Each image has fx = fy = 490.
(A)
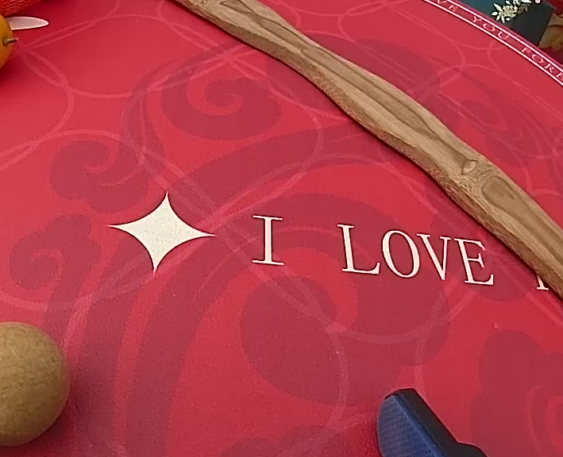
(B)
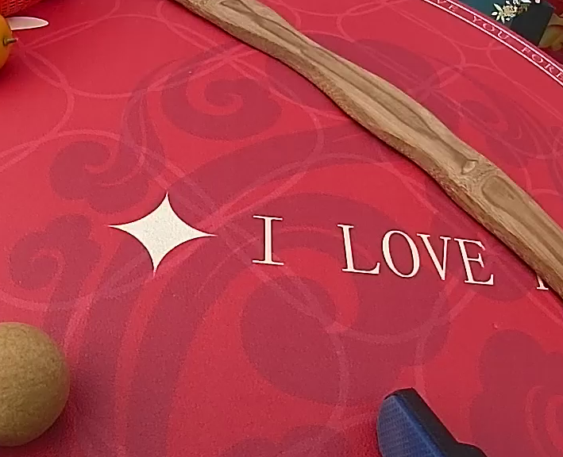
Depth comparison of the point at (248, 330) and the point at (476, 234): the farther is the point at (476, 234).
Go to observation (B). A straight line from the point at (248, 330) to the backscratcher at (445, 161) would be 10.0 centimeters long.
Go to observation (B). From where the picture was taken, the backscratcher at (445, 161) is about 17.5 centimeters away.
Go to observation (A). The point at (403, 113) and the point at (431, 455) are 13.8 centimeters apart.
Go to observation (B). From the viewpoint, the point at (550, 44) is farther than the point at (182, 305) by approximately 112.4 centimeters.
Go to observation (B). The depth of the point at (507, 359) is 13.7 centimeters.
